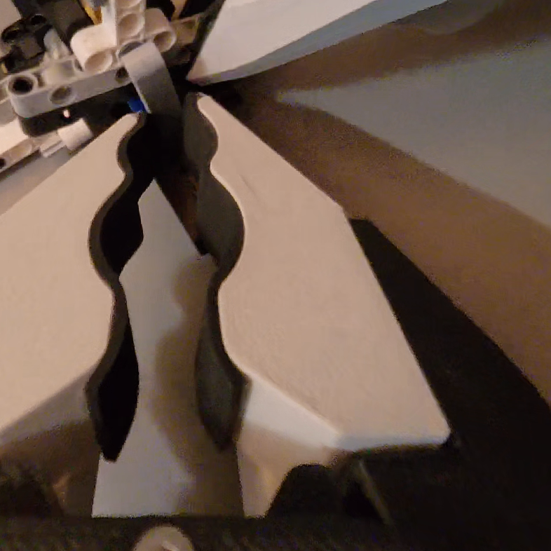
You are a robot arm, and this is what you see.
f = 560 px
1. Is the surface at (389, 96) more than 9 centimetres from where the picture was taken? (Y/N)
Y
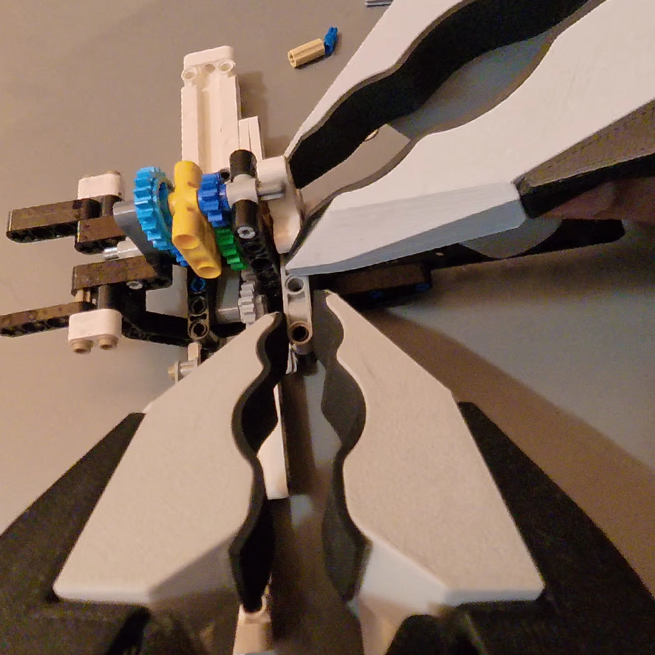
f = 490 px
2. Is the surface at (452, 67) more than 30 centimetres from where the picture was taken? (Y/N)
N
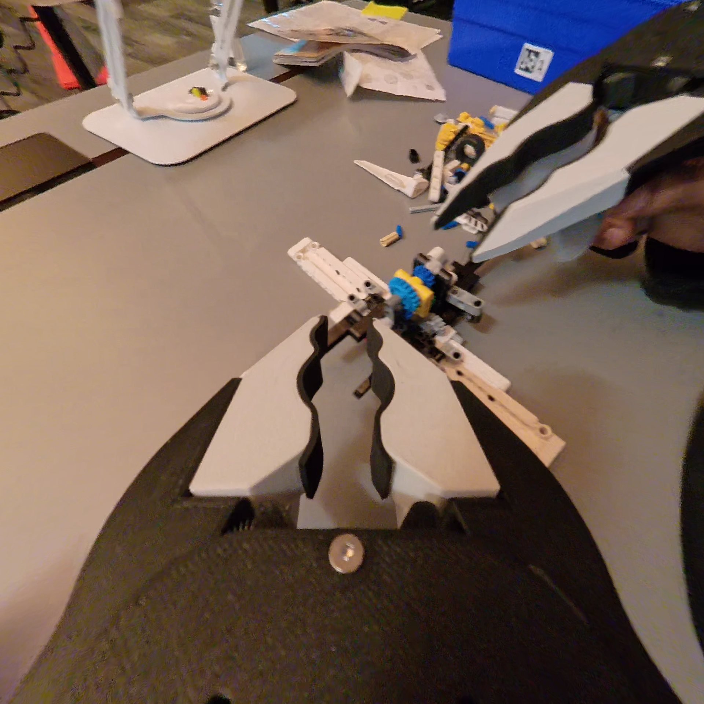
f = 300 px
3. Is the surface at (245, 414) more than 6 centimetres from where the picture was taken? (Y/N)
Y
